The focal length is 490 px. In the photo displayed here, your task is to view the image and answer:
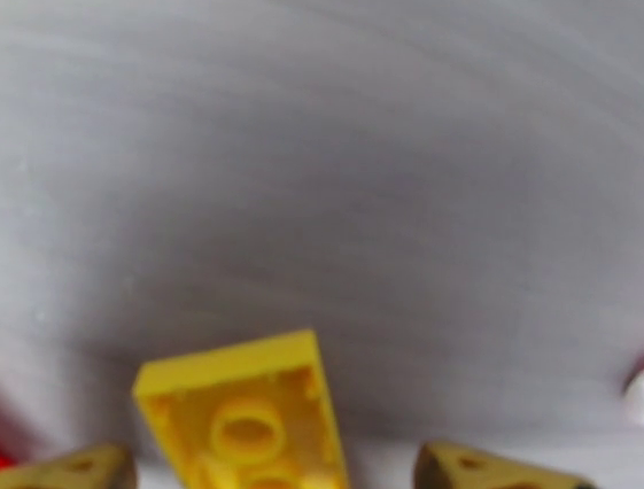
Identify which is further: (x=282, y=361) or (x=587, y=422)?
(x=587, y=422)

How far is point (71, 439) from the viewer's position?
90 millimetres

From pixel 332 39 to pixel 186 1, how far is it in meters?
0.024

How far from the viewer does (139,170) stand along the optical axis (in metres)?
0.074

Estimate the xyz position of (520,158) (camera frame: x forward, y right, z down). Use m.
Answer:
(0.081, 0.037, -0.015)

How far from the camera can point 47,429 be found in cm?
8.9

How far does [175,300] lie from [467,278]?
0.054 m

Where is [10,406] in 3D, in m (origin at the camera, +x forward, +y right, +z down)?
(0.086, -0.069, 0.037)

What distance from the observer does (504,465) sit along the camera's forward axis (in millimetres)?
78

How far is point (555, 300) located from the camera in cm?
9.2

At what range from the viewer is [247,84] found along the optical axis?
72mm

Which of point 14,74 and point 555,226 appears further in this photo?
point 555,226

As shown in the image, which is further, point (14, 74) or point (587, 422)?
point (587, 422)

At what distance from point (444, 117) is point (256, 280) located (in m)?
0.043

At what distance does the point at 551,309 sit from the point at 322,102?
6.4cm

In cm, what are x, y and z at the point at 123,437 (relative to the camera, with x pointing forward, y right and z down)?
(9.1, -4.2, 4.2)

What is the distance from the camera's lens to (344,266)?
8.4 centimetres

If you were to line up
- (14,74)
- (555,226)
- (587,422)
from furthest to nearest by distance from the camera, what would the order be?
(587,422)
(555,226)
(14,74)

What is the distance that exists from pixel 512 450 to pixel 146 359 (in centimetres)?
9.0

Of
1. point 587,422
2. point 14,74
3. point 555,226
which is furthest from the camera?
point 587,422

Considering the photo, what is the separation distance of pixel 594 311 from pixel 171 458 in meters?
0.093

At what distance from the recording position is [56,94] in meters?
0.068

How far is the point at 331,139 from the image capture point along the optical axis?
0.251 feet
